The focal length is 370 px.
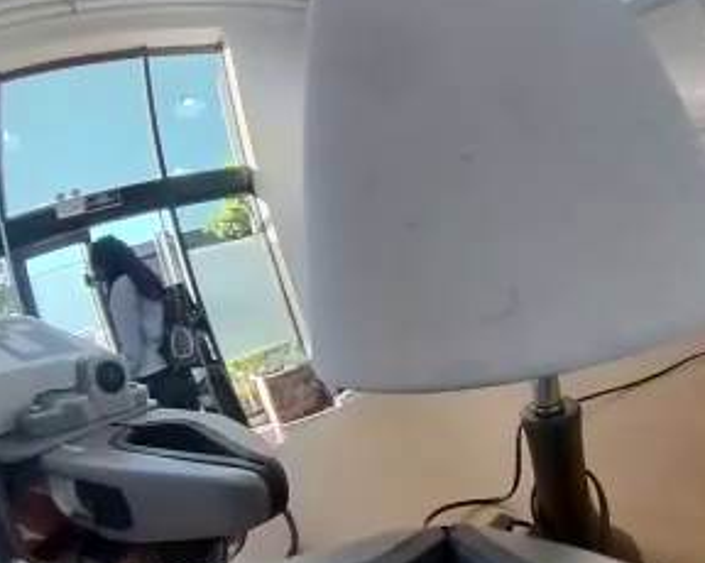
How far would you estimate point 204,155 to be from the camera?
13.218ft

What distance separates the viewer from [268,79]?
419.3 cm

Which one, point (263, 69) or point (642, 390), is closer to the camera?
point (642, 390)

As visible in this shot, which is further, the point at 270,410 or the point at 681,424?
the point at 270,410

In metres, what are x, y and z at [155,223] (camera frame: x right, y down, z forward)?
(-1.981, -0.606, 3.749)

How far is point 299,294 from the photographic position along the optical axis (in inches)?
157.44

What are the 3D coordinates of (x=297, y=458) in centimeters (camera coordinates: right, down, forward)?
(-10.7, 30.1, 60.6)

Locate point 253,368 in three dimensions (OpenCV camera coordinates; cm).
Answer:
(-106.1, 88.2, 389.5)

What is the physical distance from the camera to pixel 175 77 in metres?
3.996

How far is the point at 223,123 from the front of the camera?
4.178m

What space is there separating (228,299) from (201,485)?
400.1 cm

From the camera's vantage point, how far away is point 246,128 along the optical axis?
401.4cm

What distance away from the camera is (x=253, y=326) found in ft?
13.044

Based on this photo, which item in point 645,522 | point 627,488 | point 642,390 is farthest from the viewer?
point 642,390

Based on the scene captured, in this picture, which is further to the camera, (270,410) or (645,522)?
(270,410)

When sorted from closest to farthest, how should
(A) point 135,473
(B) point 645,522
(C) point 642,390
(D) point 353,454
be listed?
(A) point 135,473 < (B) point 645,522 < (C) point 642,390 < (D) point 353,454

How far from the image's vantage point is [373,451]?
0.529 meters

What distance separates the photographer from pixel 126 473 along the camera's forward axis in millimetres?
128

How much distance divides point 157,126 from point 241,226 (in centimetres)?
139.2

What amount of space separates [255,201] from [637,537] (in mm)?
4336

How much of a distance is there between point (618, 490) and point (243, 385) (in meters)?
3.945

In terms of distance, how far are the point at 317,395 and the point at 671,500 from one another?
3.739 m

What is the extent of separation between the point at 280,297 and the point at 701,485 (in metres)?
4.110
